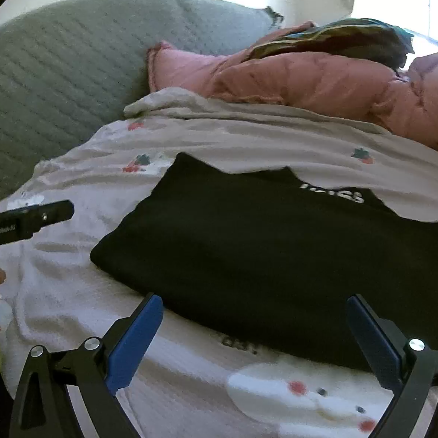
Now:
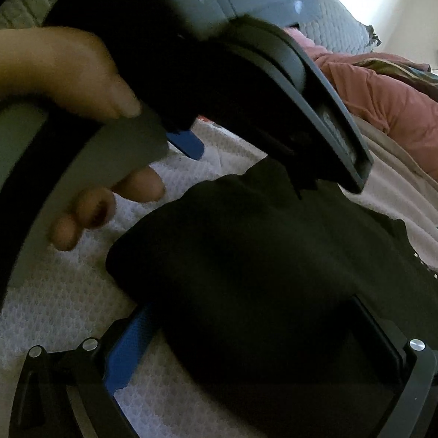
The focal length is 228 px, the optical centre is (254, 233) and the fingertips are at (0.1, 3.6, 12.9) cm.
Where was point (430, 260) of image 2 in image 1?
[335, 184]
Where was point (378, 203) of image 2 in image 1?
[259, 163]
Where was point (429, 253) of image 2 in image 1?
[333, 179]
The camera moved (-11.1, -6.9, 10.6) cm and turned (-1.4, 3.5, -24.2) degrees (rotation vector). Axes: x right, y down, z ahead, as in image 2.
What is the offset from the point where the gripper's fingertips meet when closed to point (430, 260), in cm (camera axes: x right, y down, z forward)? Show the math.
Match in image 1: (335, 184)
Lens distortion: too large to triangulate
Depth by eye ≈ 23.4 cm
Right of the camera ≈ 23.3 cm
Down from the camera ≈ 3.6 cm
Offset = (right, down, depth) - fingertips = (23.3, 3.6, 23.4) - (0.1, 3.6, 12.9) = (23.2, 0.0, 10.5) cm
Is that point where the fingertips would close? no
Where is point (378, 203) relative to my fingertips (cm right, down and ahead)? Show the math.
Match in image 1: (259, 163)
Lens distortion: too large to triangulate
Depth by eye ≈ 25.9 cm
Right of the camera ≈ 15.9 cm
Down from the camera ≈ -3.9 cm
Offset = (right, down, depth) - fingertips = (15.9, -3.9, 25.9) - (0.1, 3.6, 12.9) = (15.8, -7.5, 13.0) cm
Is that point where the fingertips would close? no
